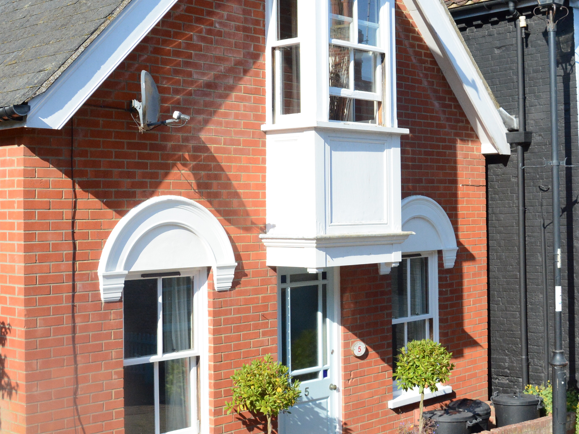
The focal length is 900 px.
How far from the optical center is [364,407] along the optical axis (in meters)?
11.0

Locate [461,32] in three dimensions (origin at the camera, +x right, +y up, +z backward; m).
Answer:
(2.60, 2.79, -13.27)

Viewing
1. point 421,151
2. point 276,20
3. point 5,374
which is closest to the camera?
point 5,374

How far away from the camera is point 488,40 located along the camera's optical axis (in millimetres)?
13051

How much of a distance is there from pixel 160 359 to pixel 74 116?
2535mm

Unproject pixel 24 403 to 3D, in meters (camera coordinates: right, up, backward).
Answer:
(-2.25, -1.58, -8.03)

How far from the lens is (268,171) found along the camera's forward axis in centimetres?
974

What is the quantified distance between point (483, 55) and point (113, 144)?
666 cm

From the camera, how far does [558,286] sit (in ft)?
37.9

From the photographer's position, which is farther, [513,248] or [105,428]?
[513,248]

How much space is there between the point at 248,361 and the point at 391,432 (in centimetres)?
271

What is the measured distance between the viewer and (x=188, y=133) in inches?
359

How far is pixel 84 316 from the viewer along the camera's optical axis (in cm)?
838

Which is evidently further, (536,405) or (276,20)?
(536,405)

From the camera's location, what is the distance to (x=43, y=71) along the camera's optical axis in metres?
7.90

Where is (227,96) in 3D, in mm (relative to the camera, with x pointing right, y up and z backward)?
(-649, 1271, -9451)

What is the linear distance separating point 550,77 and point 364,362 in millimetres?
4424

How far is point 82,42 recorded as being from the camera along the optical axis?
7.95 metres

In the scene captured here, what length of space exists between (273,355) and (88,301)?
7.43 ft

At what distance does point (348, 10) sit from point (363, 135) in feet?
4.65

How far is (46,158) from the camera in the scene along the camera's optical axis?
8.11 meters

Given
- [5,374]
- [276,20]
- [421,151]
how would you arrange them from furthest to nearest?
[421,151] → [276,20] → [5,374]
